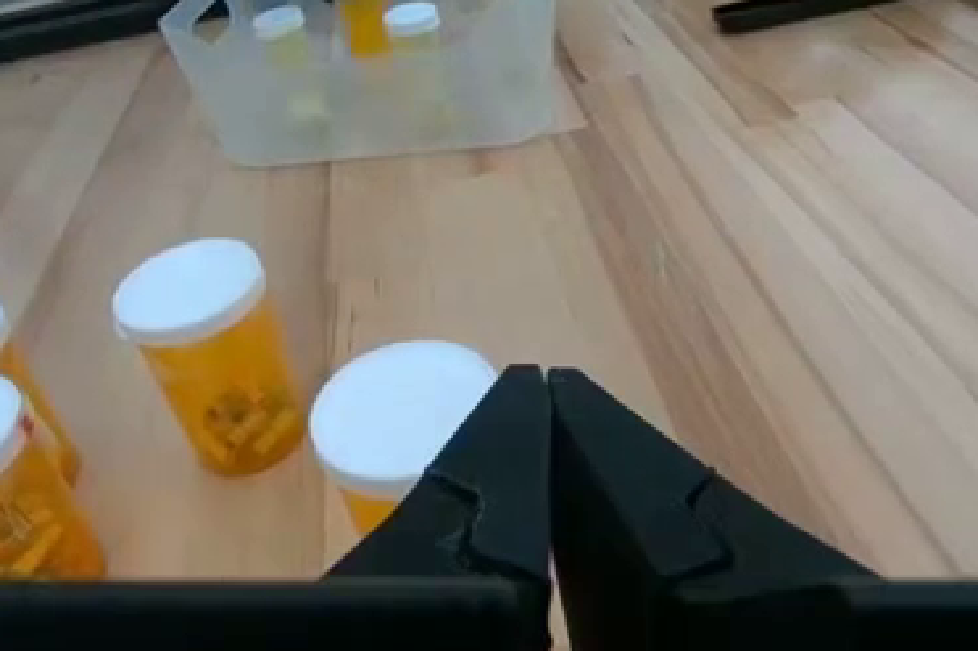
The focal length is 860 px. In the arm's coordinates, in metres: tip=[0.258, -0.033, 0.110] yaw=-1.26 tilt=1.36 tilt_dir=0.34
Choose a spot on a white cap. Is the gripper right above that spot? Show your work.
White cap: pixel (391, 407)
Where the gripper would land: below the picture
Gap right in the picture: about -0.038 m
Gap up in the picture: about 0.066 m
Picture right, in the arm's axes = (cos(yaw), sin(yaw)) = (cos(-1.26), sin(-1.26)) = (0.306, -0.952)
Picture up, in the arm's axes = (-sin(yaw), cos(yaw)) = (0.952, 0.306)
Move = gap right * picture right + gap up * picture up = -0.038 * (0.306, -0.952) + 0.066 * (0.952, 0.306) = (0.051, 0.056) m
New position = tip + move = (0.258, -0.033) + (0.051, 0.056) = (0.309, 0.023) m
Distance to move = sqrt(0.051^2 + 0.056^2) = 0.076 m
Lined up (within 0.02 m)? 0.076 >= 0.02, so no
